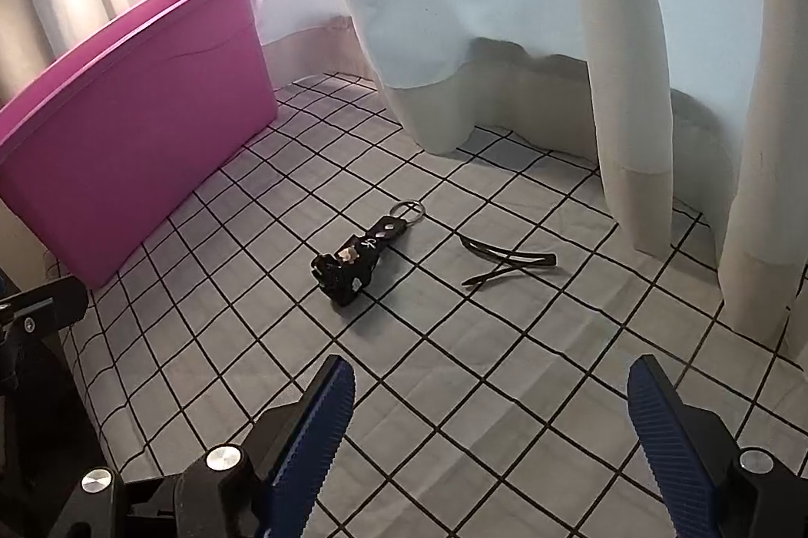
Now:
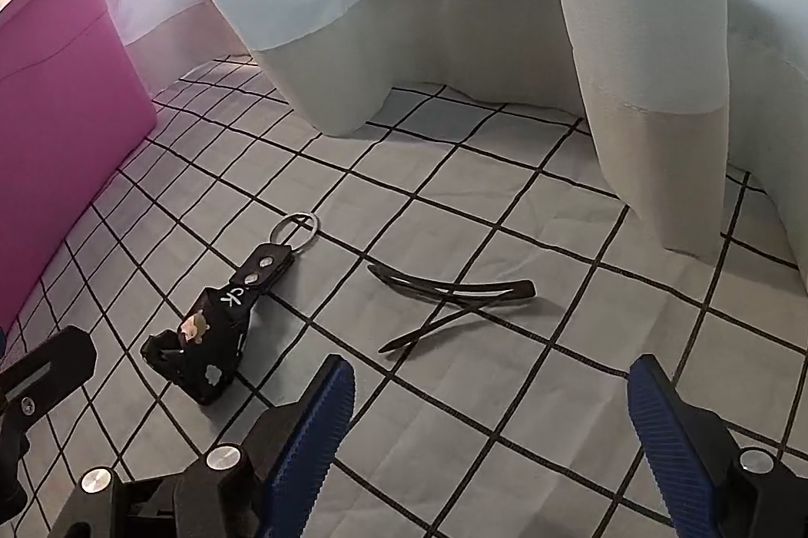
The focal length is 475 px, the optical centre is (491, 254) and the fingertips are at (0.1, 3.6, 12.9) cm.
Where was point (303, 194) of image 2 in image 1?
[412, 189]
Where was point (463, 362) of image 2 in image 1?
[511, 294]
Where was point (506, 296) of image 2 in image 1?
[539, 263]
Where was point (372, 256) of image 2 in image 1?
[459, 233]
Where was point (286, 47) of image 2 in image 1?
[413, 90]
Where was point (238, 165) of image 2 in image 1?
[359, 162]
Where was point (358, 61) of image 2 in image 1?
[456, 105]
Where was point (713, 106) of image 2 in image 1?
[662, 170]
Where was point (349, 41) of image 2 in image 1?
[453, 91]
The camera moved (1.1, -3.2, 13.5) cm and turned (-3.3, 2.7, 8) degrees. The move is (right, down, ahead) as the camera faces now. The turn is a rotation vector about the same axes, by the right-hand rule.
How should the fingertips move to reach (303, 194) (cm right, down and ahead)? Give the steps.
Same point in image 1: (412, 189)
Lens distortion: too large to triangulate
Estimated depth ≈ 24.2 cm
Right of the camera ≈ -10.2 cm
Down from the camera ≈ -3.2 cm
Offset = (right, down, depth) − fingertips = (-10.2, -3.2, 24.2) − (0.1, 3.6, 12.9) = (-10.3, -6.8, 11.3) cm
Would closing now pinch that exact spot? no
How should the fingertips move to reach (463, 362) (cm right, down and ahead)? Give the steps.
Same point in image 1: (511, 294)
Lens distortion: small
Without the rotation = (511, 294) rotated by (3.3, -2.7, -8) degrees = (492, 265)
Parallax in y = 265 − 362 = -97 px
Pixels from centre = 265 − 254 = 11 px
Depth = (focal length × move down − pixels from centre × move ahead) / parallax = (475 × (-3.2) − 11 × 13.5) / (-97) = (-1520 − 148.5) / (-97) = -1668.5 / (-97) = 17.2 cm
Right of the camera = (x − centre x) × depth / focal length = (463 − 491) × 17.2 / 475 = -1.0 cm
Down from the camera = (y − centre y) × depth / focal length = (362 − 254) × 17.2 / 475 = 3.9 cm
Offset = (right, down, depth) − fingertips = (-1.0, 3.9, 17.2) − (0.1, 3.6, 12.9) = (-1.1, 0.3, 4.3) cm
Would closing now pinch that exact spot? no
